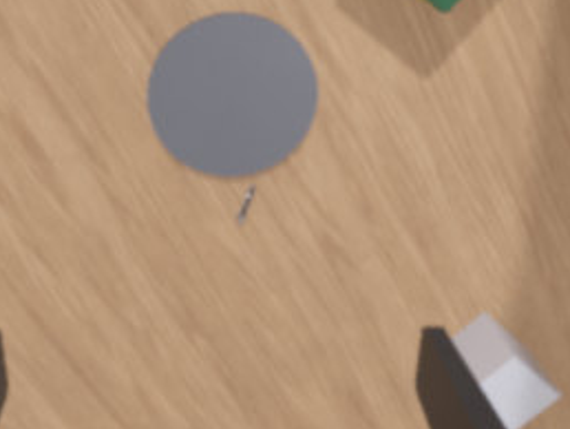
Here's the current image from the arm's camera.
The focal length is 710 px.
Is the cube at 504,372 more in the foreground than the coaster at 233,93? True or false?
=> False.
How far are the spot at 354,116 and the spot at 476,58 from each other (cm)?
=> Roughly 6.6 centimeters.
How far is it from the cube at 504,372 over to the spot at 560,332 (cm)?
=> Roughly 6.9 centimeters.
What's the distance from my viewpoint to the spot at 354,116 (cm)?
=> Roughly 36.8 centimeters.
Okay, the spot at 71,211 versus the spot at 560,332: which one's closer to the camera?
=> The spot at 71,211.
